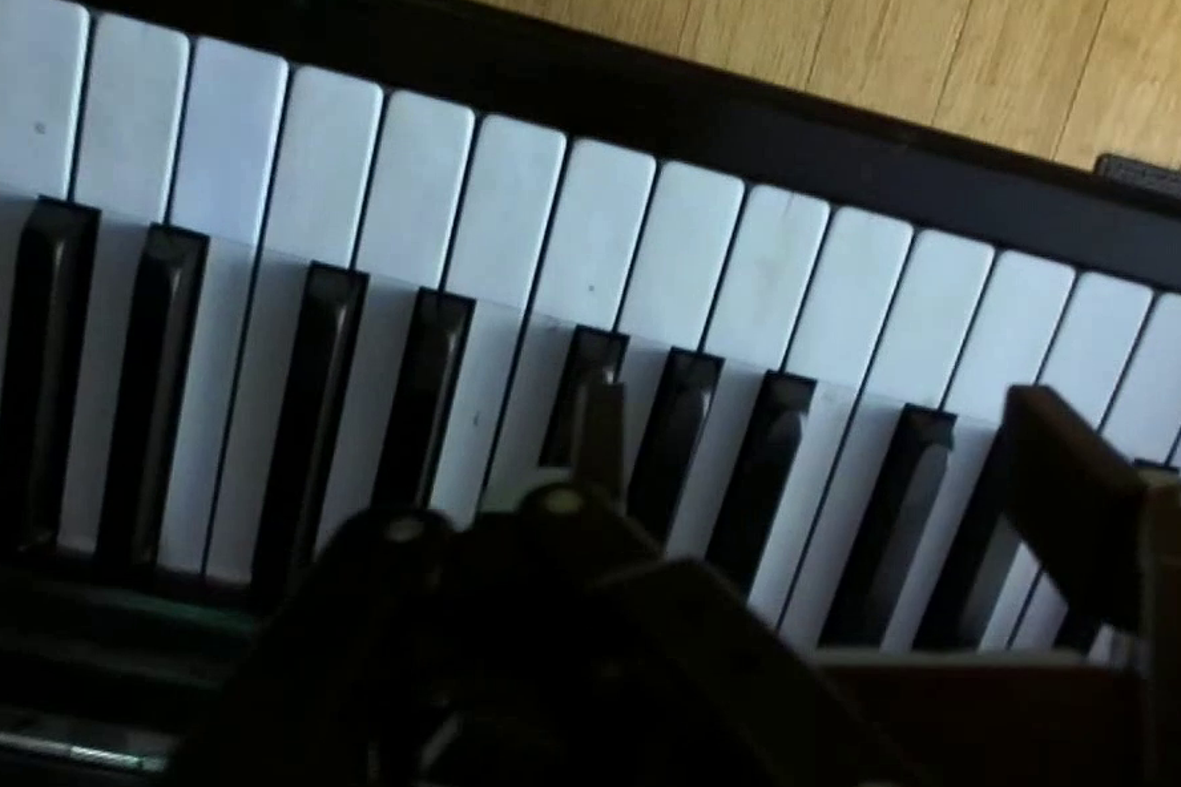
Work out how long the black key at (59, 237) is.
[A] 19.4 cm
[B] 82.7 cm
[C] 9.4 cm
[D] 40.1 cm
[C]
